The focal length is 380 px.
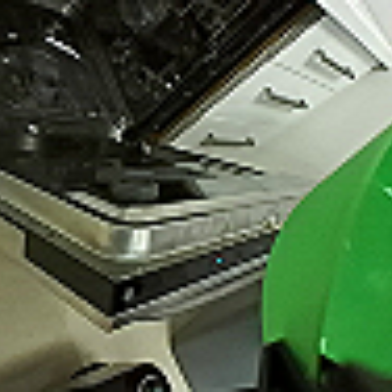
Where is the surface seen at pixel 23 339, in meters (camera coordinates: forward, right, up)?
(0.900, -0.394, -0.330)

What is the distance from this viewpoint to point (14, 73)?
1024 mm

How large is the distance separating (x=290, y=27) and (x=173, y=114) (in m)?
0.384

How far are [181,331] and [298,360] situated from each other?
1.118m

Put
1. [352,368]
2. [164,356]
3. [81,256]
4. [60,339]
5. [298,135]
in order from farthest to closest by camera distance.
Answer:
[298,135] > [164,356] > [60,339] > [81,256] > [352,368]

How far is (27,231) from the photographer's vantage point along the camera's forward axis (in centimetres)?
40.3

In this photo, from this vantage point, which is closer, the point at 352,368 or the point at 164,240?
the point at 352,368

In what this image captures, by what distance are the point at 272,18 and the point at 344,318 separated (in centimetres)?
82.1

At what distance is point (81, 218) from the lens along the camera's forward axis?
0.381 m

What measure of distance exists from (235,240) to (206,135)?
28.83 inches

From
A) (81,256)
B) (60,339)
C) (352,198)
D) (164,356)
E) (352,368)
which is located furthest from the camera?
(164,356)

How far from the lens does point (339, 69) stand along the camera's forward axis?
1.010 metres

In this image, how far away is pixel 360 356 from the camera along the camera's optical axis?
0.169 metres

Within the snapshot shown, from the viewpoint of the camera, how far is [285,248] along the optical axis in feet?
0.478

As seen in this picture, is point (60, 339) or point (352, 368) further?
point (60, 339)

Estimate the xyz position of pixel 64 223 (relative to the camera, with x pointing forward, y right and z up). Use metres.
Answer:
(0.396, -0.132, -0.028)

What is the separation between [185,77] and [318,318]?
3.154ft

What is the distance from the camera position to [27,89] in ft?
3.354

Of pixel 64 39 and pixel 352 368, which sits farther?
pixel 64 39

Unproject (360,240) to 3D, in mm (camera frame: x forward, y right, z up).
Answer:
(179, 80, -21)

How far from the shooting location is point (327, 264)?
0.359 feet

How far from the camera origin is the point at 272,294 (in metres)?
0.140

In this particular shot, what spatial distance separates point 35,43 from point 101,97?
0.226m
